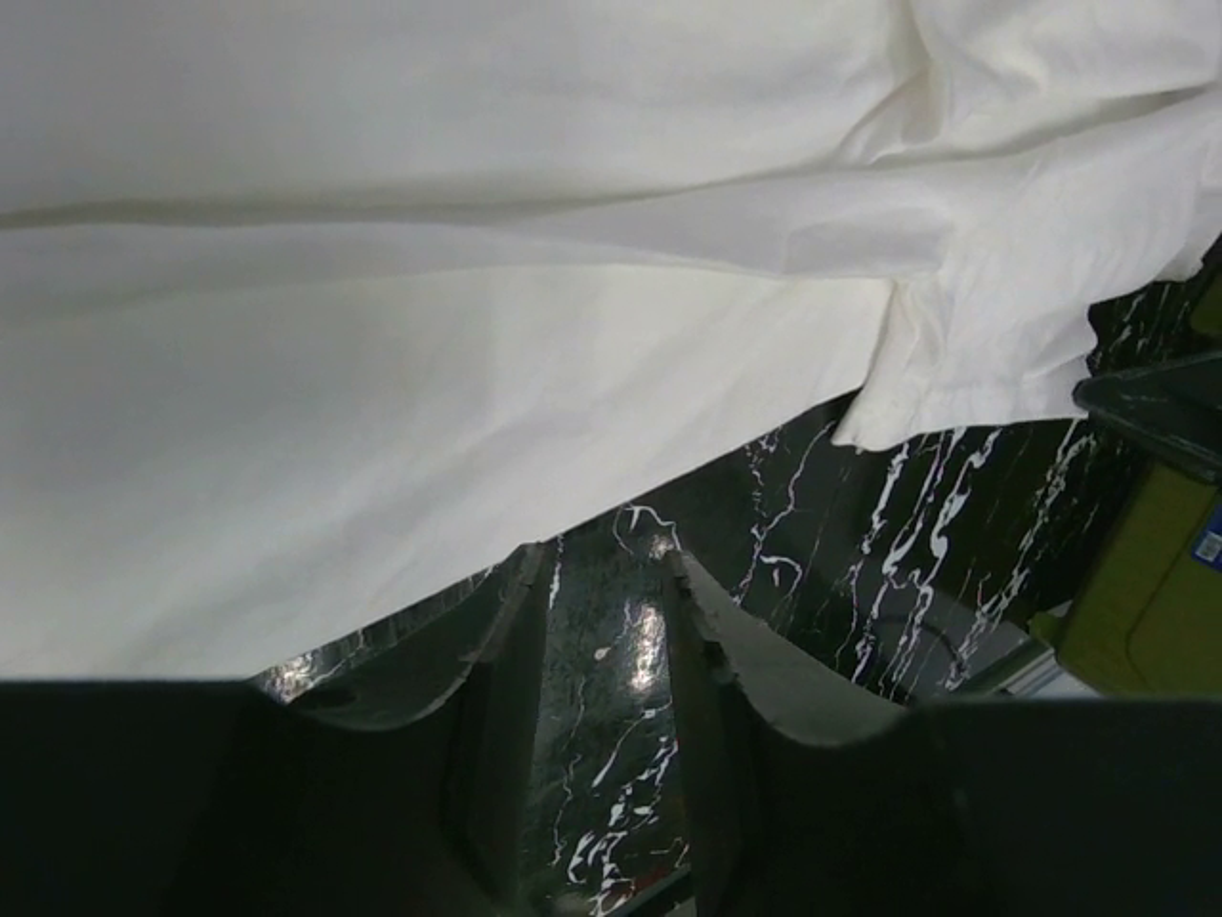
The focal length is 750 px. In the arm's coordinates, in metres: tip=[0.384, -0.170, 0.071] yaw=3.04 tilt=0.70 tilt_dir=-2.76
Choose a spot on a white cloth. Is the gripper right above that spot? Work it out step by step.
White cloth: at (384, 287)
Going straight down, the gripper lands at: (480, 452)
Offset right in the image ≈ -0.018 m
Offset up in the image ≈ 0.044 m
Image right, in the arm's axes = (cos(yaw), sin(yaw)) = (cos(3.04), sin(3.04)) = (-0.995, 0.101)
Image up, in the arm's axes = (-sin(yaw), cos(yaw)) = (-0.101, -0.995)
Move = offset right * image right + offset up * image up = -0.018 * (-0.995, 0.101) + 0.044 * (-0.101, -0.995) = (0.013, -0.046) m
Target = tip + move = (0.384, -0.170) + (0.013, -0.046) = (0.397, -0.216) m
Length of the move = sqrt(0.013^2 + (-0.046)^2) = 0.048 m
Lined up (within 0.02 m)? 0.048 >= 0.02, so no
